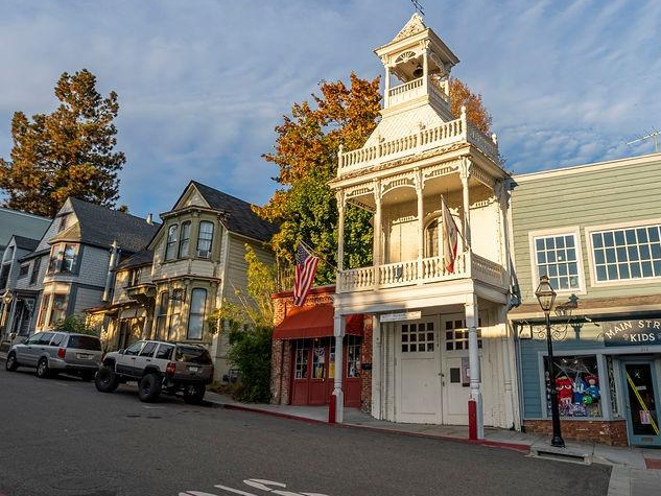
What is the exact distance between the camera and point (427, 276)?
46.4ft

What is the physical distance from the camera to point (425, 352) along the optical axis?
50.8 ft

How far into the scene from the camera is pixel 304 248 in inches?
695

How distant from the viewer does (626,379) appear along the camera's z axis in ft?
39.9

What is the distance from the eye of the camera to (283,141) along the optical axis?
26.6 meters

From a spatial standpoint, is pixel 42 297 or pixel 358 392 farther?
pixel 42 297

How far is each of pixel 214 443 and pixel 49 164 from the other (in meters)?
49.6

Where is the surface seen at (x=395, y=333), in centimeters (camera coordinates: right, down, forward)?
(216, 276, 1612)

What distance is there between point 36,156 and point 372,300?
156ft

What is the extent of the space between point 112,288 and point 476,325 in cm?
2694

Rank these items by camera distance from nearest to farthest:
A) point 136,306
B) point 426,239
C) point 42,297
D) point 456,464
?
point 456,464, point 426,239, point 136,306, point 42,297

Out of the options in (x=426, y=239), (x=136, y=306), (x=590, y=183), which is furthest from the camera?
(x=136, y=306)

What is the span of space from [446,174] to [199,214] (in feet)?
52.3

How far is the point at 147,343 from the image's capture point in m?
17.6

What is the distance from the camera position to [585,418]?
12.3 m

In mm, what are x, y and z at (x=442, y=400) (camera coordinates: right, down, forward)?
(3393, 4549, 14803)

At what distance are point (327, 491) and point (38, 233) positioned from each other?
1902 inches

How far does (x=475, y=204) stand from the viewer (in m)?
15.7

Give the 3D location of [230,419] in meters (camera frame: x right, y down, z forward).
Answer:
(-2.58, 4.53, 13.79)

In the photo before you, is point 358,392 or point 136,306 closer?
point 358,392

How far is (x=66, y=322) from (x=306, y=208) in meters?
17.0

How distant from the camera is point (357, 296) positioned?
606 inches

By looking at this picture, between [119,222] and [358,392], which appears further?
[119,222]
